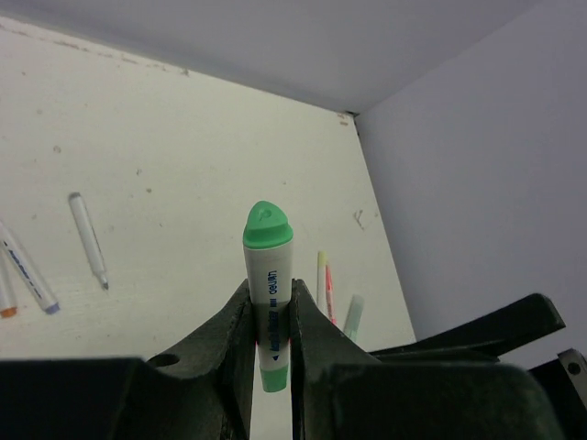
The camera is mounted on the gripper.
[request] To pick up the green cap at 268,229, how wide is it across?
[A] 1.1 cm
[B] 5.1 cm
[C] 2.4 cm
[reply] A
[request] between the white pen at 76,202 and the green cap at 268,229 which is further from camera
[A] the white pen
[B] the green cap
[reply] A
